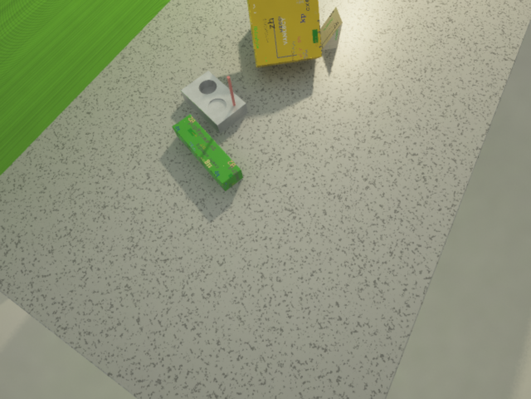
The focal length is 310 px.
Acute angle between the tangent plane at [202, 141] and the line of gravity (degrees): 90 deg
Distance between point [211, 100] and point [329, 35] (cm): 24.3 cm
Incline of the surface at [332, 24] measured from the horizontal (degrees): 59 deg
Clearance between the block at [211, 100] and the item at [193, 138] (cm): 1.9 cm
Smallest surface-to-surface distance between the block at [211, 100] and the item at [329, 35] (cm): 18.9 cm
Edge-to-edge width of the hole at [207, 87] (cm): 3.0 cm
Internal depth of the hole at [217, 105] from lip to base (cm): 0.3 cm
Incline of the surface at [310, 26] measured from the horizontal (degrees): 42 deg
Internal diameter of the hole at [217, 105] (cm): 3.0 cm
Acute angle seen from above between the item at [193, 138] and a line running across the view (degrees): 50 deg
